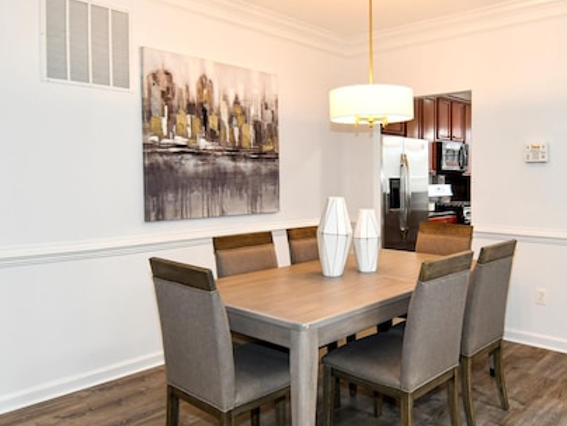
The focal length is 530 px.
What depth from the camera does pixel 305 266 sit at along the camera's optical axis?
122 inches

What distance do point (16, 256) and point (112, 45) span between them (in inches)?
53.1

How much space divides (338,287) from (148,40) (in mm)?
2091

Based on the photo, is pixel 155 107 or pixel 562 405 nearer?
pixel 562 405

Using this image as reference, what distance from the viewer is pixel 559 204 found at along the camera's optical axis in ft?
11.7

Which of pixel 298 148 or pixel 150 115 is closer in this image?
pixel 150 115

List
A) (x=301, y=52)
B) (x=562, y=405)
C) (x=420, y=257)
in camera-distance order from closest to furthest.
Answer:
1. (x=562, y=405)
2. (x=420, y=257)
3. (x=301, y=52)

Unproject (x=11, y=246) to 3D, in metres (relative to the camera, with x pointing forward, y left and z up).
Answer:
(3.00, 1.44, -0.18)

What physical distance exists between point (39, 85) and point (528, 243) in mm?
3336

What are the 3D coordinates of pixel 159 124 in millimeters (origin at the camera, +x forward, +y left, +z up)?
(3538, 791, 570)

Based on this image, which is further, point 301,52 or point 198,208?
point 301,52

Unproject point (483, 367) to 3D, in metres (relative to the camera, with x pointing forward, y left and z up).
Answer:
(3.38, -1.34, -1.04)

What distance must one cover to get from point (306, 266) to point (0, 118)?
1801mm

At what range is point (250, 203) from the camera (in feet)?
13.4

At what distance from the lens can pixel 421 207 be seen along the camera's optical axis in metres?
5.47

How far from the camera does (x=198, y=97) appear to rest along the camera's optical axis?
3722 mm

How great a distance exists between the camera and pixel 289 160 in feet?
14.5

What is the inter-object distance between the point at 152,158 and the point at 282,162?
1187 mm

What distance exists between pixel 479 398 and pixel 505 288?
71cm

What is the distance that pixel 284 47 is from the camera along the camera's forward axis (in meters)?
4.34

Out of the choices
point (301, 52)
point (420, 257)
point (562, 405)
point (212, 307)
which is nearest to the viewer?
point (212, 307)

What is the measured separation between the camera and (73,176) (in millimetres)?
3221

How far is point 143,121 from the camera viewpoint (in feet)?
11.4
